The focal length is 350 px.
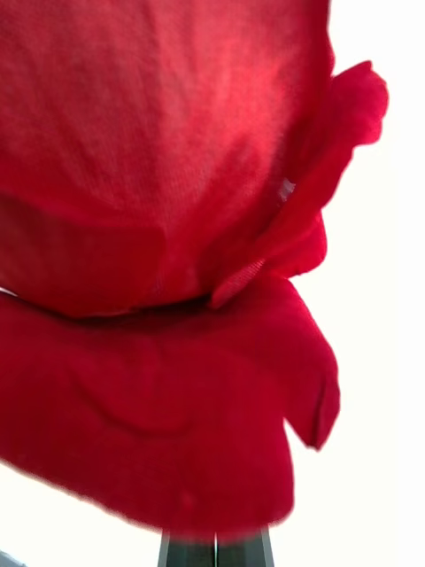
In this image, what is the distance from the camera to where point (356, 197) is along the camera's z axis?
155mm

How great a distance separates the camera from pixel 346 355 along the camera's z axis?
173mm

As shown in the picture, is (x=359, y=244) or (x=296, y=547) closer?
(x=359, y=244)

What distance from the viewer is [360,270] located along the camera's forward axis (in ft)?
0.534

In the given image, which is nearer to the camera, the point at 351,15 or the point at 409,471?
the point at 351,15

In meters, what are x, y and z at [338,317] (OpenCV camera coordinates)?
(0.063, 0.016, 0.169)

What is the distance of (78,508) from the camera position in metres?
0.204

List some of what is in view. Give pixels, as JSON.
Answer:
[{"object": "red rose", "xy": [167, 266]}]

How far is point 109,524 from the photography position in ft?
0.672

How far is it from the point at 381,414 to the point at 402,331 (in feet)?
0.151

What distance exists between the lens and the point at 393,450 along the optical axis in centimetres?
18.4

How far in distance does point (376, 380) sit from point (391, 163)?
10.5cm

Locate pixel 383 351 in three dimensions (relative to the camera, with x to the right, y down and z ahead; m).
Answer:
(0.087, 0.033, 0.171)

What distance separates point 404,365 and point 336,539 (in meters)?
0.114

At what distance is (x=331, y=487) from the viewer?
19.1 cm

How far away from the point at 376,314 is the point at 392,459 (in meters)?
0.083

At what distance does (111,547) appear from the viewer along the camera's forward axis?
0.210 m
